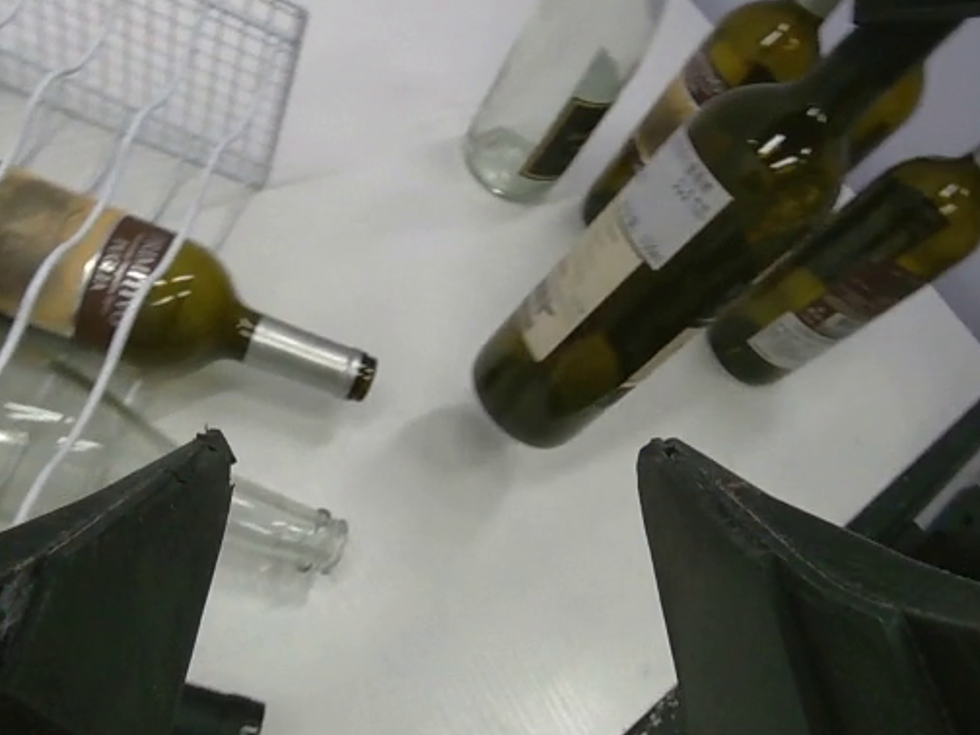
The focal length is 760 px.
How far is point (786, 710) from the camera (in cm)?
8.5
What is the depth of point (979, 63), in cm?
69.9
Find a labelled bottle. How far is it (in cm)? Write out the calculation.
Location: (584, 41)
Edges: (541, 0), (638, 65)
Size in the image = √((638 - 541)² + (65 - 0)²) = 117 px
Physical size ≈ 7.5 cm
Depth = focal length · physical size / size in the image = 760 · 7.5 / 117 = 48.7 cm
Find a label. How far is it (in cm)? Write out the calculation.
Location: (673, 197)
Edges: (631, 235), (704, 166)
Size in the image = √((704 - 631)² + (235 - 166)²) = 100 px
Physical size ≈ 4.4 cm
Depth = focal length · physical size / size in the image = 760 · 4.4 / 100 = 33.4 cm
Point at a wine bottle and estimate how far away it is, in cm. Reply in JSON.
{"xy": [734, 187], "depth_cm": 30.1}
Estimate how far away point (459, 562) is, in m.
0.437
